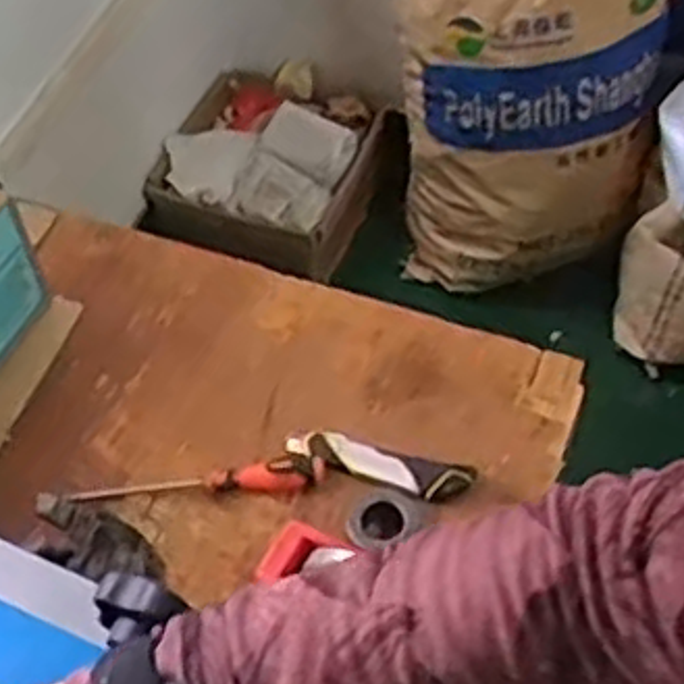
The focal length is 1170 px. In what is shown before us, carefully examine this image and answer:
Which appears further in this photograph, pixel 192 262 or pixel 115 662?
pixel 192 262

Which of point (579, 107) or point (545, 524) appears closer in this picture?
point (545, 524)

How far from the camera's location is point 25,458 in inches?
41.14

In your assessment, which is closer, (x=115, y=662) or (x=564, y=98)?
(x=115, y=662)

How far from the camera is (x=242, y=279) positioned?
114.3 centimetres

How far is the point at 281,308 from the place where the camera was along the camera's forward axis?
112.9 cm

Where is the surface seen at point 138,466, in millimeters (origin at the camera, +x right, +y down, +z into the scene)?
(-182, 112, 1036)

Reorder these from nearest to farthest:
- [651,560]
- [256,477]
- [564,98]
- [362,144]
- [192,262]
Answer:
[651,560] → [256,477] → [192,262] → [564,98] → [362,144]

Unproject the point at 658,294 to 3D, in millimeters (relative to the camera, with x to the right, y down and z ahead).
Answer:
(470, -71, 1788)

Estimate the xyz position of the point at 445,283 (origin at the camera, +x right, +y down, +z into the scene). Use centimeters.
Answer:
(16.8, -9.4, 192.1)

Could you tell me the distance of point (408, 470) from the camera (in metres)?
1.014

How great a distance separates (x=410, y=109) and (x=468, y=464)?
85.7 cm

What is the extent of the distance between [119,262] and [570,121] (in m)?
0.785

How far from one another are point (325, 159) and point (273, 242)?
0.158 m

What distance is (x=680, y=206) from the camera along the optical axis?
64.36 inches

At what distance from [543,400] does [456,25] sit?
0.711 m

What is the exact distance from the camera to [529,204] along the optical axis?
1.798 metres

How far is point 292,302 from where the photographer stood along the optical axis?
1.130 m

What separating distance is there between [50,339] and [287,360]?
0.226 metres

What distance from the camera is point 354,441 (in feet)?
3.360

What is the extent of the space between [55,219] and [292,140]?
754 millimetres

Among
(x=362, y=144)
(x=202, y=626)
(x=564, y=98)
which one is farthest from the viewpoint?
(x=362, y=144)

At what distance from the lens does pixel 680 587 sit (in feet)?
1.188
